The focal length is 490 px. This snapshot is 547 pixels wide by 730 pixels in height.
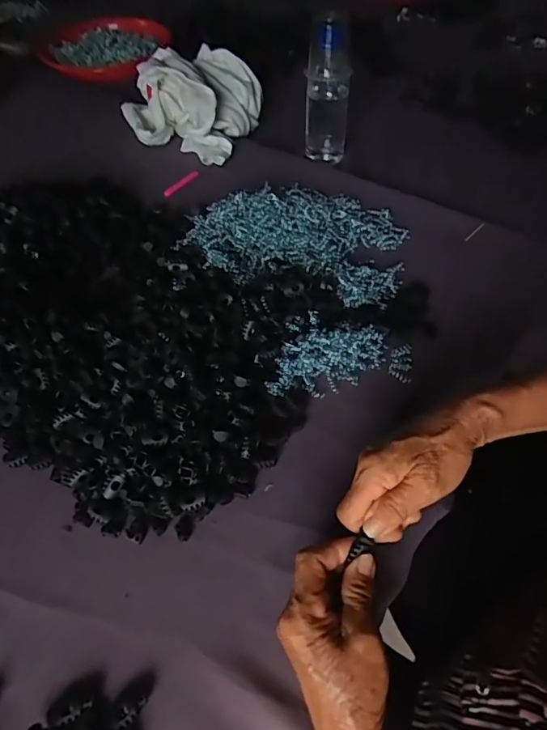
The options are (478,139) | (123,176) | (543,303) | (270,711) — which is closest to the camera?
(270,711)

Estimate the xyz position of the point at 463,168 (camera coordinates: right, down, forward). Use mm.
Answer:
(294, -304, 759)

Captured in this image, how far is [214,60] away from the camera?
0.762m

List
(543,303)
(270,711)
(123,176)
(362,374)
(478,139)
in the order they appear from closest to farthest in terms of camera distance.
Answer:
(270,711), (362,374), (543,303), (123,176), (478,139)

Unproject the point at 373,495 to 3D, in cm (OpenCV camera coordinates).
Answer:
(6.9, 9.0, 33.8)

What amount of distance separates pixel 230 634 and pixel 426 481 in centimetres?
17.6

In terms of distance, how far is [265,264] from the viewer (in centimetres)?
57.3

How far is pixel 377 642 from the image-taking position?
0.290 meters

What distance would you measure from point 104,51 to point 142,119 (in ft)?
1.298

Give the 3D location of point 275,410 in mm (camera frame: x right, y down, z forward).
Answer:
(2, 42, 451)

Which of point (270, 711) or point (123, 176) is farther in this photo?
point (123, 176)

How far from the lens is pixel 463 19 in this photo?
1066mm

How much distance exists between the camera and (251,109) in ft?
2.486

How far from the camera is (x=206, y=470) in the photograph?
0.401 metres

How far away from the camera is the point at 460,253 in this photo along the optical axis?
612 millimetres

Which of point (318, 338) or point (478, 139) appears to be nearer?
point (318, 338)

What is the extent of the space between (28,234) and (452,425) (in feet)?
1.602

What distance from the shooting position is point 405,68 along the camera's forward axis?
35.06 inches

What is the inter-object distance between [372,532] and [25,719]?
257mm

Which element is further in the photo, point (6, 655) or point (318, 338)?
point (318, 338)

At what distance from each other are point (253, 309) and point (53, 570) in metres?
0.286

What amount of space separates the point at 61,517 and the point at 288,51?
979 millimetres

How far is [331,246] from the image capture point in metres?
0.579
